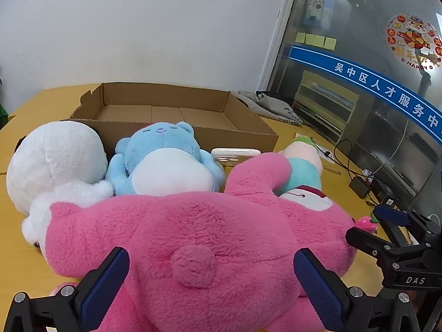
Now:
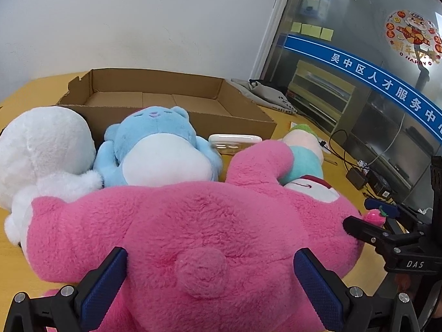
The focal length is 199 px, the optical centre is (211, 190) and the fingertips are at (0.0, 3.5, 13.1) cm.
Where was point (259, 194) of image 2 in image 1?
[252, 203]
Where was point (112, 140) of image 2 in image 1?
[122, 153]
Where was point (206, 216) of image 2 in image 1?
[200, 220]
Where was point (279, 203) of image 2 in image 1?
[270, 211]
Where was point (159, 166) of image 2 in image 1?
[164, 178]
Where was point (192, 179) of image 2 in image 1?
[194, 189]
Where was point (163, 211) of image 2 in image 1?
[165, 216]
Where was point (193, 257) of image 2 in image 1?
[185, 252]
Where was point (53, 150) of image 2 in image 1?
[69, 161]
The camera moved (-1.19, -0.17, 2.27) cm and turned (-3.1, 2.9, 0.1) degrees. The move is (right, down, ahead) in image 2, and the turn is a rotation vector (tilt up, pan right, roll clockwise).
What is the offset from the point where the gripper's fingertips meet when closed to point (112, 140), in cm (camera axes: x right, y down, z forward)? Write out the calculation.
Same point in image 1: (122, 153)
Lens distortion: too large to triangulate
Depth ≈ 24.4 cm
Right of the camera ≈ -13.7 cm
Down from the camera ≈ -6.9 cm
Offset = (right, down, depth) - fingertips = (-13.7, -6.9, 24.4) - (0.0, 3.5, 13.1) = (-13.7, -10.4, 11.3) cm
Between the fingers? no
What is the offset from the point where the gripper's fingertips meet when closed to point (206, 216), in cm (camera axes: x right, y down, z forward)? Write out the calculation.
Same point in image 1: (200, 220)
Lens distortion: small
With the camera's turn undone = (200, 220) rotated by (3.1, -2.9, -0.1) degrees = (190, 209)
Parallax in x = 190 - 206 = -16 px
Pixels from centre = 190 - 211 = -21 px
Depth = (focal length · move right - pixels from centre · move ahead) / parallax = (199 · (-1.19) - (-21) · 2.27) / (-16) = (-236.81 - (-47.67)) / (-16) = -189.14 / (-16) = 11.8 cm
Right of the camera = (x - centre x) · depth / focal length = (206 - 211) · 11.8 / 199 = -0.3 cm
Down from the camera = (y - centre y) · depth / focal length = (216 - 190) · 11.8 / 199 = 1.5 cm
Offset = (right, down, depth) - fingertips = (-0.3, 1.5, 11.8) - (0.0, 3.5, 13.1) = (-0.3, -2.0, -1.3) cm
Between the fingers? no
